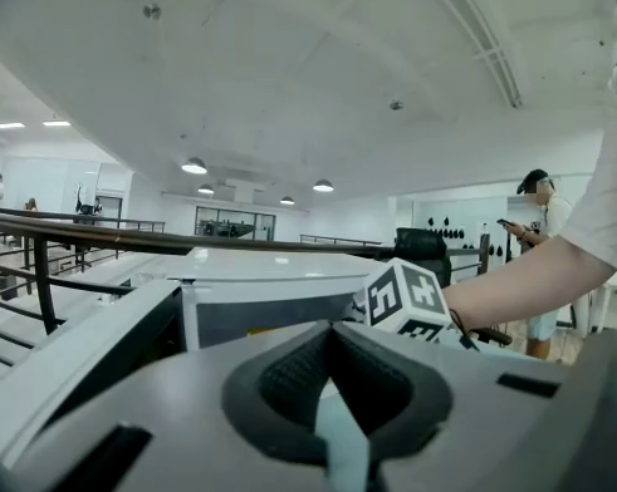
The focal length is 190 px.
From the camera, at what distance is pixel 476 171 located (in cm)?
234.3

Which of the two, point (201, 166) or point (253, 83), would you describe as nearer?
point (253, 83)

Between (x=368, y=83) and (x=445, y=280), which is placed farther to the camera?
(x=368, y=83)

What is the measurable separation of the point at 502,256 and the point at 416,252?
175.61 inches

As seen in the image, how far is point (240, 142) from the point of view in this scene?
4.129 meters

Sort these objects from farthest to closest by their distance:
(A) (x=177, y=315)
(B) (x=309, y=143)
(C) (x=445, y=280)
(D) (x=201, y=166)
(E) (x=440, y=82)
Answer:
(B) (x=309, y=143) → (D) (x=201, y=166) → (E) (x=440, y=82) → (C) (x=445, y=280) → (A) (x=177, y=315)

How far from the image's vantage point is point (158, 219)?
5.322 metres

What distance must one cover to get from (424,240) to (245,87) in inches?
137.90

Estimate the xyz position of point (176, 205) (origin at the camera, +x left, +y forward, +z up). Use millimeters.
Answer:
(4399, 5656, 1257)

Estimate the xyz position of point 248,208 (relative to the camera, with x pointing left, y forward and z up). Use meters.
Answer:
(2.101, 6.409, 1.255)

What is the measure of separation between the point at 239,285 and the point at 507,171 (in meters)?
3.832

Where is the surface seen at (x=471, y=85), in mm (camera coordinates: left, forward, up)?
(-2486, 1672, 2489)

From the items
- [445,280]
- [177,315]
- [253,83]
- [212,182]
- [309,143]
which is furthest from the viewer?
[212,182]

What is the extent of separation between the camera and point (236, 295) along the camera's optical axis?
231 millimetres

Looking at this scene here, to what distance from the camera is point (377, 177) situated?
413.8 cm

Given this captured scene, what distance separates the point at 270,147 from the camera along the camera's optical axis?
4418 millimetres

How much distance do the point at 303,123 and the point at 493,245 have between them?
524.6cm

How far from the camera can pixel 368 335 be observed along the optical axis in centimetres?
8.8

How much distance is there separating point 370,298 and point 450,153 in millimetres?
3967

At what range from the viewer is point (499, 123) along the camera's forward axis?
1.831 m

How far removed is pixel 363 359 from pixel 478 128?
4.164 meters

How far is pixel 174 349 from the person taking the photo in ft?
0.524

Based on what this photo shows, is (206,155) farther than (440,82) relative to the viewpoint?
Yes
